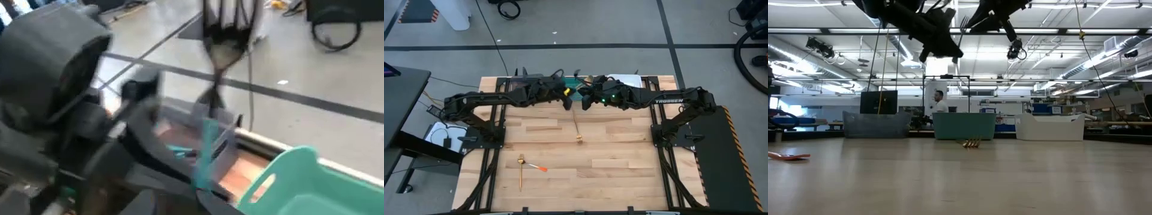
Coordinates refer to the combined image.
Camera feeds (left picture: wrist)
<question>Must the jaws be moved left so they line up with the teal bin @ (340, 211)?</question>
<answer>No.</answer>
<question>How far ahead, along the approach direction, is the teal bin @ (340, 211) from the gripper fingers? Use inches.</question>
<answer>8.8 in.</answer>
